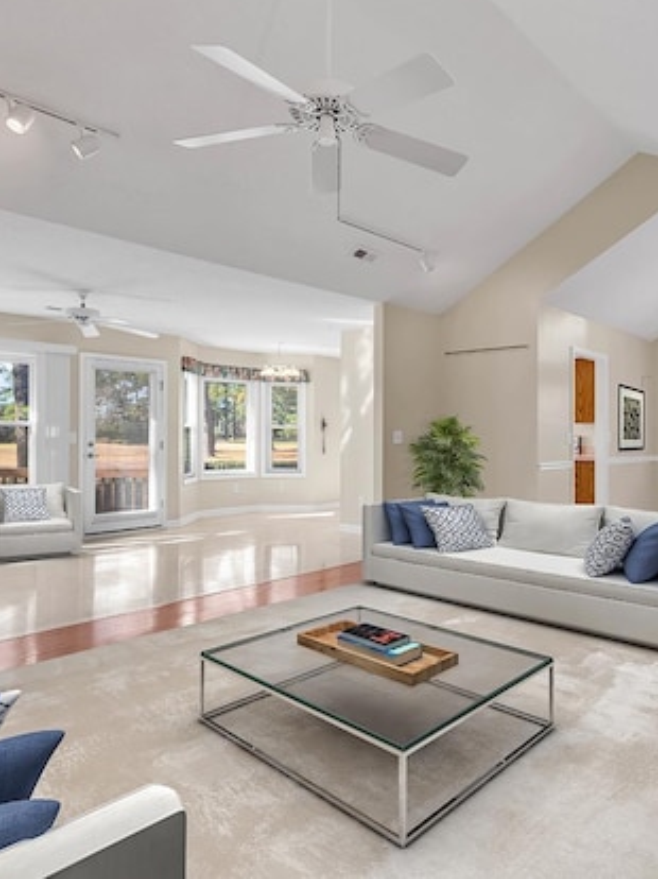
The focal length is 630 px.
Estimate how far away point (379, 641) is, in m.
2.660
